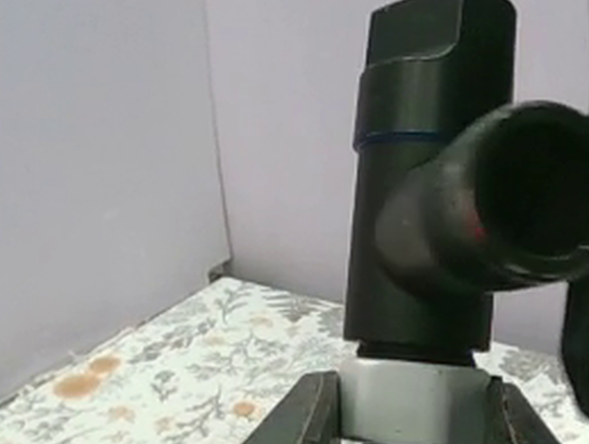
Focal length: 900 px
[INFO] estimated depth of the point at column 403, row 292: 5.3 inches
[INFO] line length the point at column 394, row 324 to the point at column 374, row 383: 0.4 inches
[INFO] front-most of the point at column 394, row 324, the point at column 94, row 55: The point at column 394, row 324
[INFO] depth of the point at column 374, row 383: 5.2 inches
[INFO] range to the point at column 128, row 417: 30.6 inches
[INFO] the point at column 244, row 247 camera distance: 42.2 inches
[INFO] the point at column 194, row 438 depth value: 29.2 inches
[INFO] the point at column 128, row 417 distance from the point at column 244, row 247: 13.2 inches
